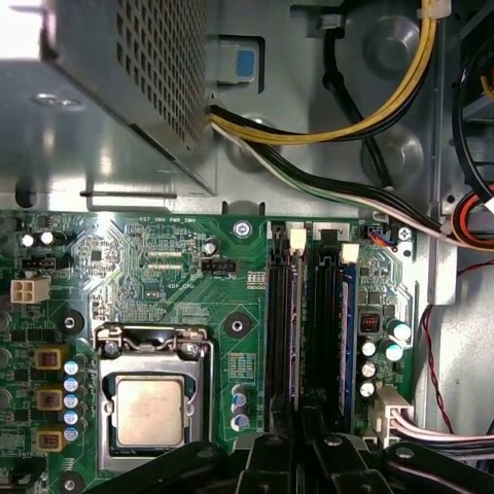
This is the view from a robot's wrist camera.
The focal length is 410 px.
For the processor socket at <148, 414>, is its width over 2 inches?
No.
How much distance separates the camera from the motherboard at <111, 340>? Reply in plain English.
Approximately 7.1 inches.
